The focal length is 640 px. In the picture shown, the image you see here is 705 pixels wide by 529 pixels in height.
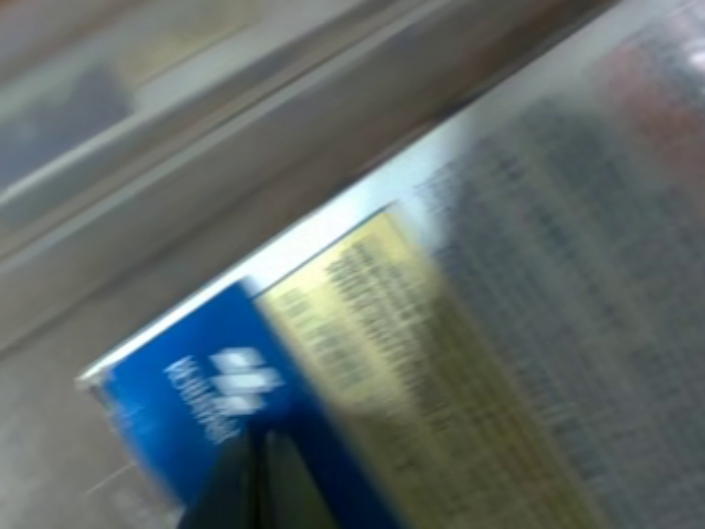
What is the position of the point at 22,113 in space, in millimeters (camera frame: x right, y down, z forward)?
(-64, -30, 116)

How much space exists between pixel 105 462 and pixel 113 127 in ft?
0.22

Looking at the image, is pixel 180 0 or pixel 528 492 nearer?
pixel 528 492

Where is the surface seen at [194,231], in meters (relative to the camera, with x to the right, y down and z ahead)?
(-0.031, -0.006, 0.124)

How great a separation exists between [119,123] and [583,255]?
87mm

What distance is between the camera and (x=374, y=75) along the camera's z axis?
0.453 ft

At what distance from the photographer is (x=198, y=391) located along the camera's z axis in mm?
98

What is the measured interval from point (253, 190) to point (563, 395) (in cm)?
6.7

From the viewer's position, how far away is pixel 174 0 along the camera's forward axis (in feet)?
0.41

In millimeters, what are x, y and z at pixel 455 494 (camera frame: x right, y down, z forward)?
(15, 36, 103)

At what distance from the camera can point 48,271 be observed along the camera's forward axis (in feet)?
0.38

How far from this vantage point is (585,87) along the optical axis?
4.38 inches

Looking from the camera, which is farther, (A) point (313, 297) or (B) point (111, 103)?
(B) point (111, 103)

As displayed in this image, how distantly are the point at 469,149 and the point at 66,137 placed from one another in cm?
7.5

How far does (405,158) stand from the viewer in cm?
10.2

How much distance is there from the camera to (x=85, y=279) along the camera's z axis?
0.390 feet

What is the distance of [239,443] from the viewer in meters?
0.09

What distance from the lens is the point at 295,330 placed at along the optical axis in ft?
0.33

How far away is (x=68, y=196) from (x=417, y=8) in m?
0.09

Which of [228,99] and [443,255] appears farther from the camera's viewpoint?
[228,99]

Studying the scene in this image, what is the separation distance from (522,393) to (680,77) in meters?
0.06
